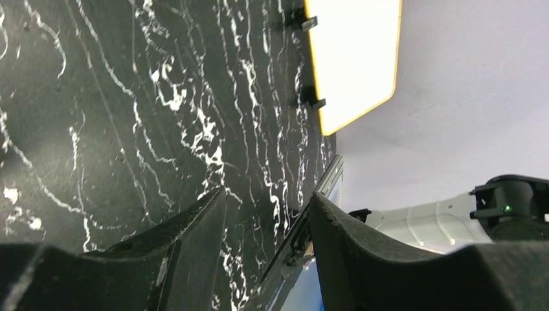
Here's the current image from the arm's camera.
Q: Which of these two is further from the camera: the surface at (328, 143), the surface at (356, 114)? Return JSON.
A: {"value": "surface at (328, 143)"}
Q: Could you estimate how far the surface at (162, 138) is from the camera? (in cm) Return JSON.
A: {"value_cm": 24.1}
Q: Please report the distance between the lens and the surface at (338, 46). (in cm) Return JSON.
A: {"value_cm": 48.9}
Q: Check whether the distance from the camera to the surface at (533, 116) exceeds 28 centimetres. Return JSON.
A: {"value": true}
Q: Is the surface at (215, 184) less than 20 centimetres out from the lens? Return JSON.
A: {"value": false}
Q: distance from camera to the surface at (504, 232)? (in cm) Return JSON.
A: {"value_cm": 36.5}
